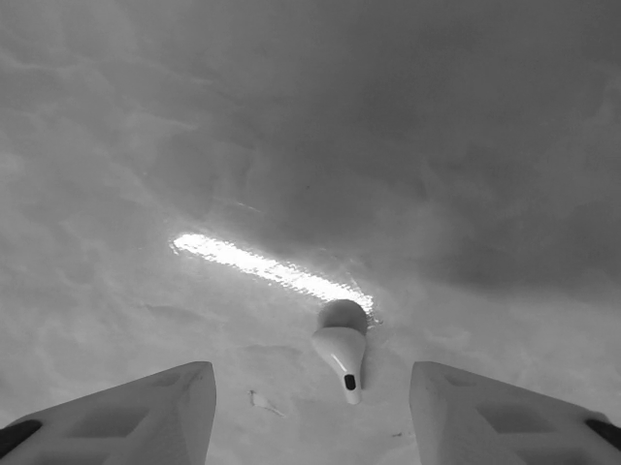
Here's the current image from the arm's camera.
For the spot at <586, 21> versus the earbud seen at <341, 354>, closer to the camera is the spot at <586, 21>.
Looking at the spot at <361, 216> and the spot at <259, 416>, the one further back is the spot at <259, 416>.
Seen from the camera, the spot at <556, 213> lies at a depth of 9.8 centimetres.
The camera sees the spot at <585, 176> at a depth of 9.3 centimetres.
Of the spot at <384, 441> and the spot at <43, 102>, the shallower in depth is the spot at <43, 102>.
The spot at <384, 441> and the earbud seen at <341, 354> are 5.3 centimetres apart.
